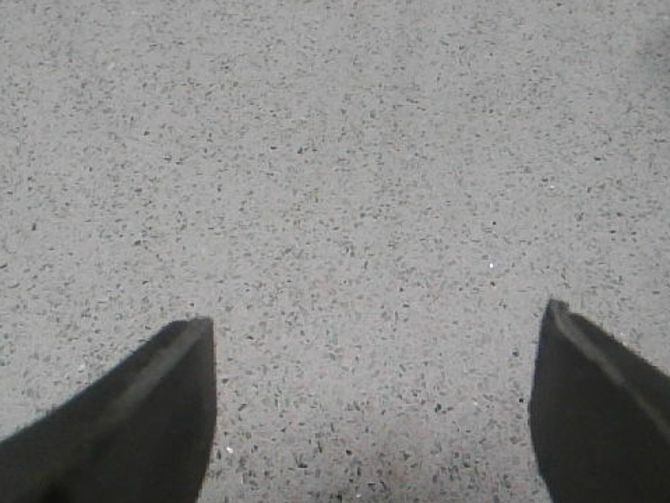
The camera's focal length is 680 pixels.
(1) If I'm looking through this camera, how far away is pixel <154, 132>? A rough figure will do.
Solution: Around 35cm
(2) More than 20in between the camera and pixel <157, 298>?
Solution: No
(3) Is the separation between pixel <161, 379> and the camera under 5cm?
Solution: No
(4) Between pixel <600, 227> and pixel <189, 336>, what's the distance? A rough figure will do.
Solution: Around 26cm
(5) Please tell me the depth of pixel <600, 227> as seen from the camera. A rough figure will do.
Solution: Around 32cm
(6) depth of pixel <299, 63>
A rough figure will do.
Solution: Around 37cm
